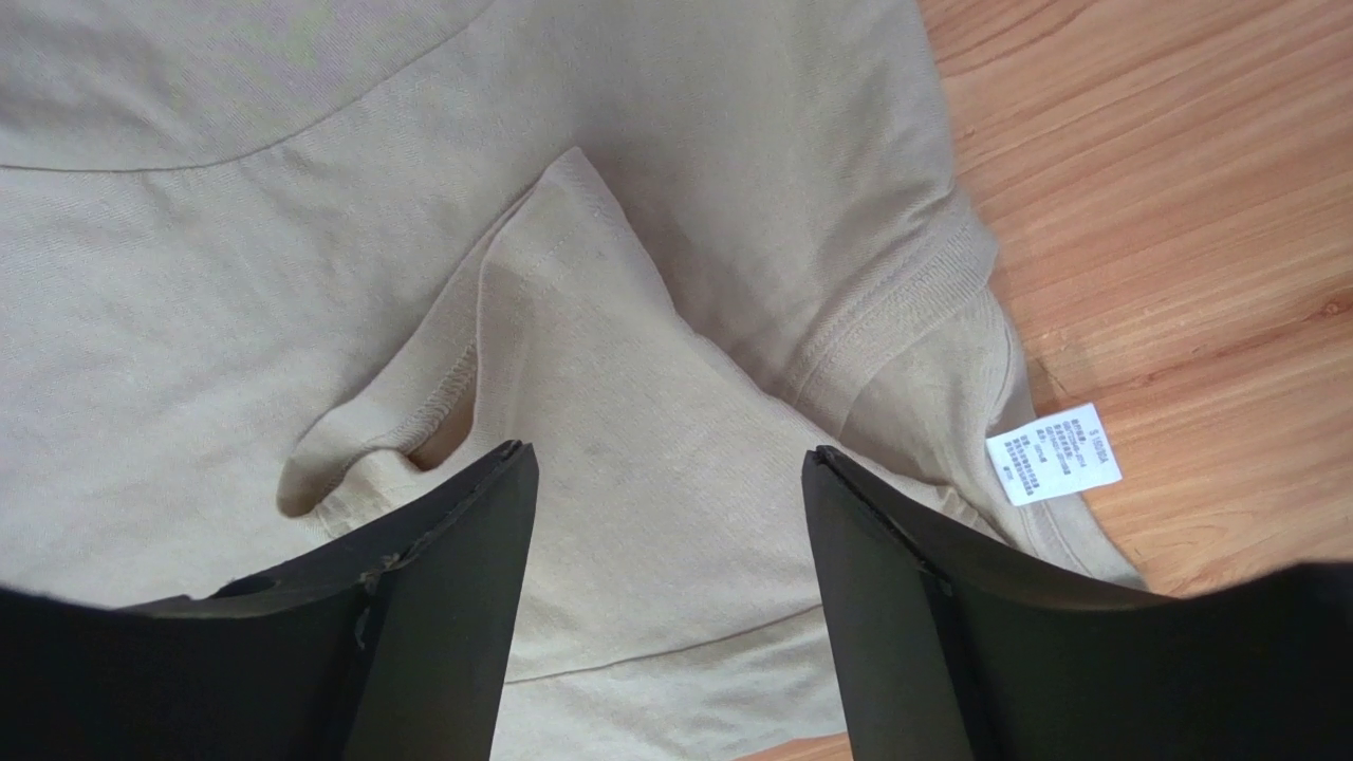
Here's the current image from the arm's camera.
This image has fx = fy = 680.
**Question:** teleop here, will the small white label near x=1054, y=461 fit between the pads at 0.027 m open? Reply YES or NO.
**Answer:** NO.

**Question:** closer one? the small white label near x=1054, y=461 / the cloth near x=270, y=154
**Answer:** The cloth.

